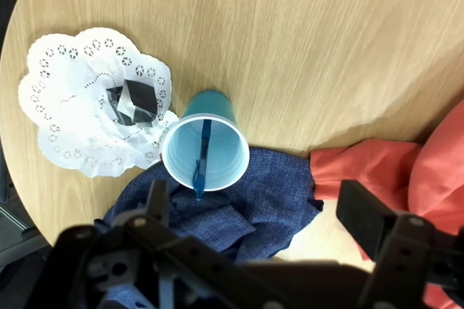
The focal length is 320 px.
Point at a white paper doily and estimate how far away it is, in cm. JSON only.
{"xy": [80, 65], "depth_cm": 41.4}
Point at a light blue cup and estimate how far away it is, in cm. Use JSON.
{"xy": [210, 106], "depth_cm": 36.3}
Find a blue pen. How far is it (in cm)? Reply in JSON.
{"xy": [199, 183], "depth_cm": 36.8}
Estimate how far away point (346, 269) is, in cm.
9.3
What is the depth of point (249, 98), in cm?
44.1
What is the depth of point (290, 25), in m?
0.387
